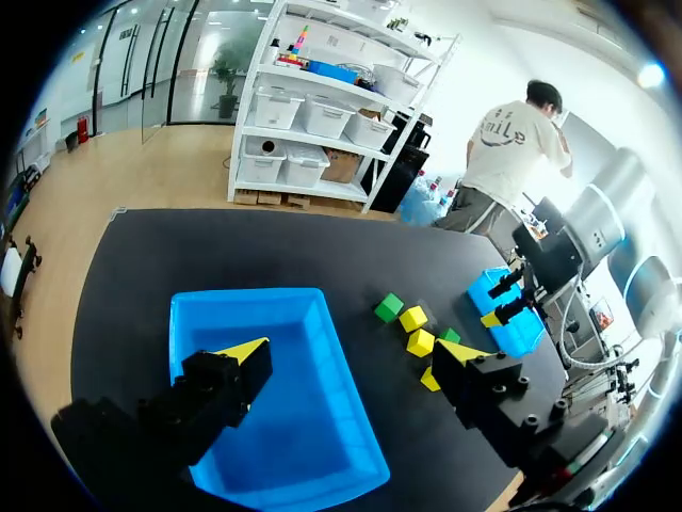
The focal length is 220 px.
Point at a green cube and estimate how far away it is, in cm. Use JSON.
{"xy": [389, 308], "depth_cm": 33.4}
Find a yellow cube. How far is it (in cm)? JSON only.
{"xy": [420, 346], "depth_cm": 30.8}
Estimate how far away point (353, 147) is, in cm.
137.8
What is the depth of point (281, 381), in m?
0.227
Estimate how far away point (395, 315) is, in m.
0.333
